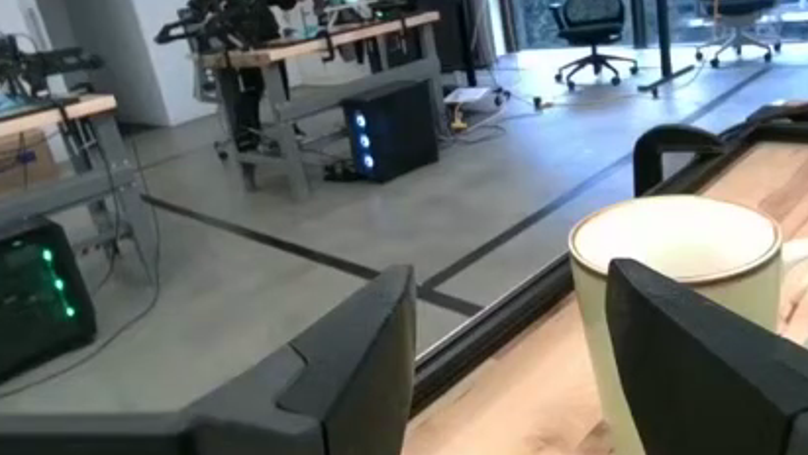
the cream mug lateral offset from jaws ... 10 centimetres to the right
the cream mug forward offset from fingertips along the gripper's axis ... 16 centimetres
